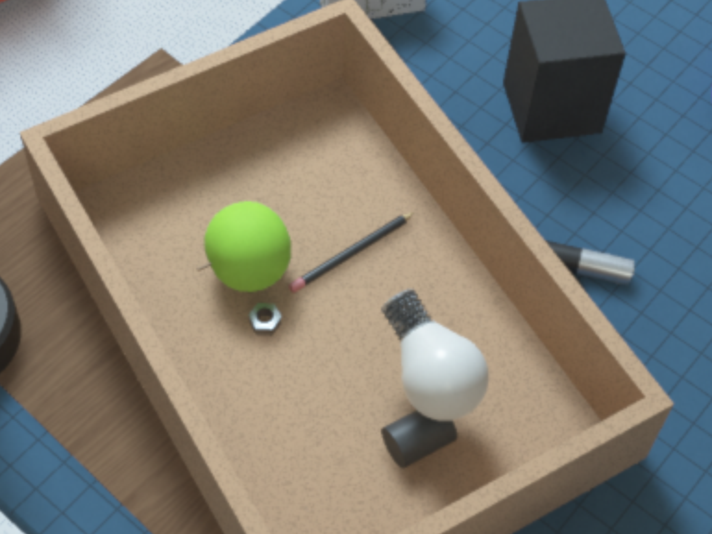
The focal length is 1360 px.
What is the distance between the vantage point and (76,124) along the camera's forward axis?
91.6cm

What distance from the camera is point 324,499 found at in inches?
33.57

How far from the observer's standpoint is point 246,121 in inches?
39.87

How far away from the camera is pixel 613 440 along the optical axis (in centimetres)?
80.8

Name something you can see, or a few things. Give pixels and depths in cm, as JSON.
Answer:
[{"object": "cylinder", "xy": [417, 436], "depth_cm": 84.8}, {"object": "bulb", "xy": [435, 361], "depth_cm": 81.8}, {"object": "pen", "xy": [348, 252], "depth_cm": 94.4}]

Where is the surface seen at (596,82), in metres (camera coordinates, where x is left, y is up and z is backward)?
(-0.171, 0.132, -0.969)

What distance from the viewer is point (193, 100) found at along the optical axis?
0.96m

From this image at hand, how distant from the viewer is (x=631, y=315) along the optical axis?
939 millimetres

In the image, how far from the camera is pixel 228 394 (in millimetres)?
889

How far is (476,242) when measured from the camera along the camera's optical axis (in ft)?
3.10
